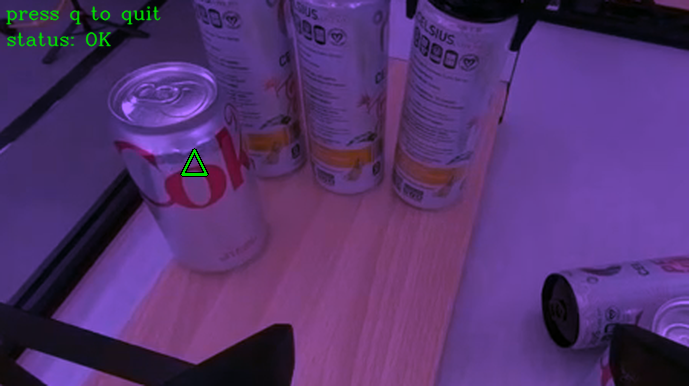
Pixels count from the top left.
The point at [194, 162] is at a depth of 256 millimeters.
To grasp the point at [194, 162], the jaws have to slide left.
